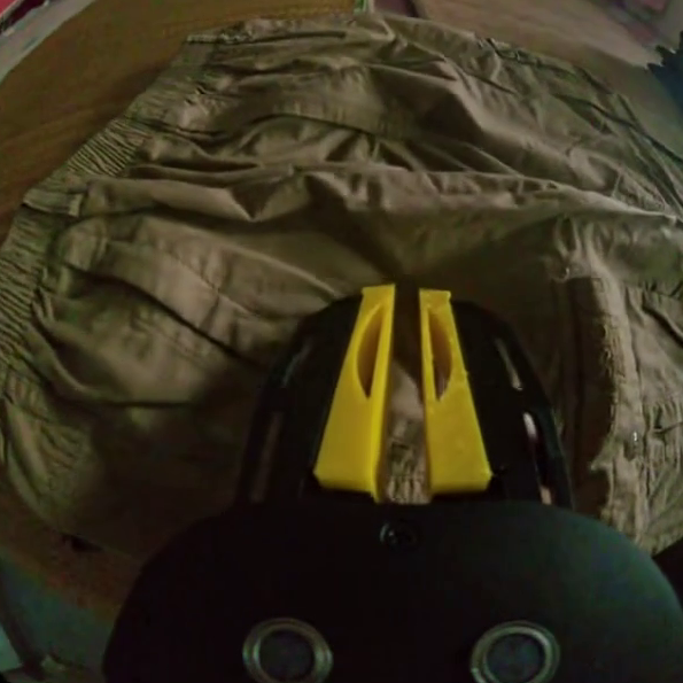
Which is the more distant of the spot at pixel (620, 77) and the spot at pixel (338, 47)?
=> the spot at pixel (620, 77)
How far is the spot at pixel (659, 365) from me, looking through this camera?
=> 19.7 centimetres
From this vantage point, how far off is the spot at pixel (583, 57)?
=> 32.3 centimetres
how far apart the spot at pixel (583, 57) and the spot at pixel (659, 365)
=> 59.6 centimetres
